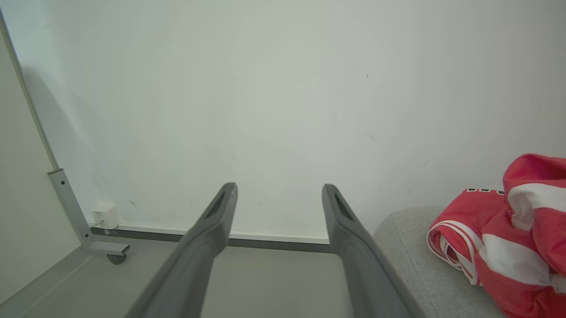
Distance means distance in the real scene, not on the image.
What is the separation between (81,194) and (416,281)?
1237 mm

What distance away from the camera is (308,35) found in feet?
1.77

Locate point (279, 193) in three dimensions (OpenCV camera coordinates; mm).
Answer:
(-11, 59, 738)

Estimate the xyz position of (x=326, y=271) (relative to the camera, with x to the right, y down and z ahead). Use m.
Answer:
(0.145, 0.321, 0.723)

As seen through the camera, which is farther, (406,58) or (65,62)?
(65,62)

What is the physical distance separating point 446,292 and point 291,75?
1.841 ft

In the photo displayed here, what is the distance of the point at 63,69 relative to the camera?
0.69 meters

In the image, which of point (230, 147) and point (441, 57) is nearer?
point (441, 57)

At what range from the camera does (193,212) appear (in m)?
0.84

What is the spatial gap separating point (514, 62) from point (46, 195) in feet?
4.55

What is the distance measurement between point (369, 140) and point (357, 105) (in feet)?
0.35

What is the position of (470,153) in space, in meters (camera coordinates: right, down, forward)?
(0.518, -0.063, 0.580)

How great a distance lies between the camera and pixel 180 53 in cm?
61.2

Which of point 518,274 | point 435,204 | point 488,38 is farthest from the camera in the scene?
point 435,204

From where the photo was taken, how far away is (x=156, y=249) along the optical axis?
0.88 metres

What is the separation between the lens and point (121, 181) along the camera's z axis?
0.84 meters

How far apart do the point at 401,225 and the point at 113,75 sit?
0.92m

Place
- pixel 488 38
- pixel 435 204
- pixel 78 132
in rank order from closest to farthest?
pixel 488 38 < pixel 435 204 < pixel 78 132

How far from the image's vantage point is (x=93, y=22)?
2.010 feet

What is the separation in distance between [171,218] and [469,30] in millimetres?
1095

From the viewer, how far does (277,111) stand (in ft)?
2.07

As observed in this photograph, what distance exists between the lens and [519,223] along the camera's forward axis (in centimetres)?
22.5

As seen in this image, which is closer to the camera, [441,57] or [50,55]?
[441,57]
